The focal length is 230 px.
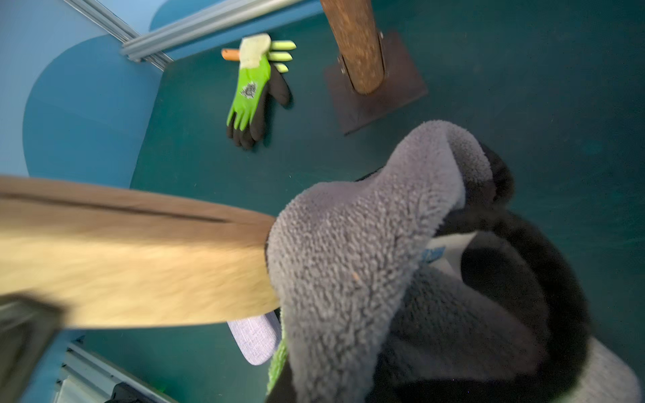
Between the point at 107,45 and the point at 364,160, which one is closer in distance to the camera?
the point at 364,160

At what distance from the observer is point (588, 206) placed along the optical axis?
0.810 ft

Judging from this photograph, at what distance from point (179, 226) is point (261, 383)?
0.359 m

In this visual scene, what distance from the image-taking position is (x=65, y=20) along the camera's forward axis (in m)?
0.547

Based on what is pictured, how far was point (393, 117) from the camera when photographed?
1.189 ft

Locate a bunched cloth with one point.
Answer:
(349, 262)

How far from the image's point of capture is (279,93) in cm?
45.7

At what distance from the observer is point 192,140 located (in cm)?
56.1

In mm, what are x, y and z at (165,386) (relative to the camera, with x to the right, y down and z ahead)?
(-283, 324, 409)

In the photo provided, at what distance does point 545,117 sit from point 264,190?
423mm

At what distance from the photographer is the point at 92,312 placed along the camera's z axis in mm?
83

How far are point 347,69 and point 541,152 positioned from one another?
0.902 ft

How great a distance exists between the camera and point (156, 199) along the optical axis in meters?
0.093

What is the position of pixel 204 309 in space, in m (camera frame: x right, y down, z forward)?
(-0.053, 0.048, 0.101)

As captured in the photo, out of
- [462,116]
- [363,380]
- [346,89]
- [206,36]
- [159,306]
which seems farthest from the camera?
[206,36]

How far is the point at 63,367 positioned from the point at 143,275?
80.2 cm

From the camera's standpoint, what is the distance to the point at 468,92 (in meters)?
0.327

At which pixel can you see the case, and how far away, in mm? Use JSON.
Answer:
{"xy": [255, 340], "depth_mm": 327}

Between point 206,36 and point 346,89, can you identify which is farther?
point 206,36

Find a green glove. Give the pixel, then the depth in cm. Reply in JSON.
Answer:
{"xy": [249, 90], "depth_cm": 49.3}
